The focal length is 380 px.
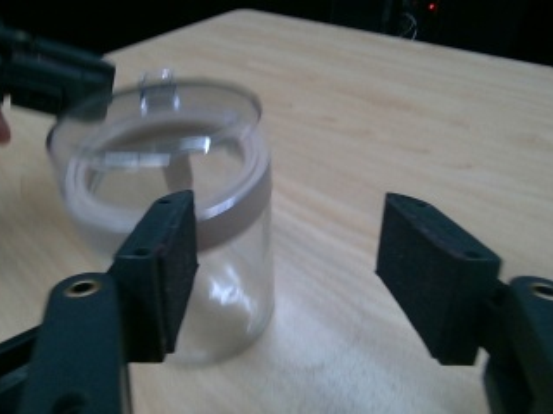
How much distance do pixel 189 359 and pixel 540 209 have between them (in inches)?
9.14

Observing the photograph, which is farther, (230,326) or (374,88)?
(374,88)

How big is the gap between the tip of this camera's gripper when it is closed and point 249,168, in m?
0.03

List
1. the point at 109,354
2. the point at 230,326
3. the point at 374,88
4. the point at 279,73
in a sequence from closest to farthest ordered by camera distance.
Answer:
1. the point at 109,354
2. the point at 230,326
3. the point at 374,88
4. the point at 279,73

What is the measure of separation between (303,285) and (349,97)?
0.765 feet

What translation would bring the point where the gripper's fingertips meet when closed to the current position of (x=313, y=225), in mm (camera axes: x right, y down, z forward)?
(21, 3, 128)

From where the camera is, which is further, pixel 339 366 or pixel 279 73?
pixel 279 73

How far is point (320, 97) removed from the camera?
376mm

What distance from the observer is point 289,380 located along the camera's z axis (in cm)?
16.7

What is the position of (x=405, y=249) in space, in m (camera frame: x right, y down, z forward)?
(0.031, 0.010, 0.094)

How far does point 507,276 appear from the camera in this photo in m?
0.21

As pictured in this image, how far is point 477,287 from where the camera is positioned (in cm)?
7.5

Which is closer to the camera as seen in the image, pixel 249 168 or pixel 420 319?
pixel 420 319

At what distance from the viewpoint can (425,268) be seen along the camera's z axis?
0.09 metres

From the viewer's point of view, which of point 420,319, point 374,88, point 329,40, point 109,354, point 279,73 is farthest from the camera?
point 329,40

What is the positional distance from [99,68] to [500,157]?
0.28 meters

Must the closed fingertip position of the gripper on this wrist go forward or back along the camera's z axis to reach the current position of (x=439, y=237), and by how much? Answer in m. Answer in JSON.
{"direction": "back", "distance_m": 0.030}

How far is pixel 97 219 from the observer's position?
114 millimetres

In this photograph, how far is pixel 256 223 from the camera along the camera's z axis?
5.34 inches

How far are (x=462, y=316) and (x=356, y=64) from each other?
406 mm

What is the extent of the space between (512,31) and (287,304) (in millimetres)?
1548

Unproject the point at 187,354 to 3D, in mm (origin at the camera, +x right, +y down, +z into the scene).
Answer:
(-40, 66, 164)

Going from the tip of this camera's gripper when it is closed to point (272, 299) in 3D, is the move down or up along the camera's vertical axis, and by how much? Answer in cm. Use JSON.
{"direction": "down", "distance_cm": 3.7}

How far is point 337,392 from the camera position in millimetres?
163

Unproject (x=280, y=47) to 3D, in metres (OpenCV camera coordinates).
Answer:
(0.005, -0.207, 0.486)

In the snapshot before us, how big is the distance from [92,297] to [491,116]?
1.197ft

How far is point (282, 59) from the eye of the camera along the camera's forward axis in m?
0.46
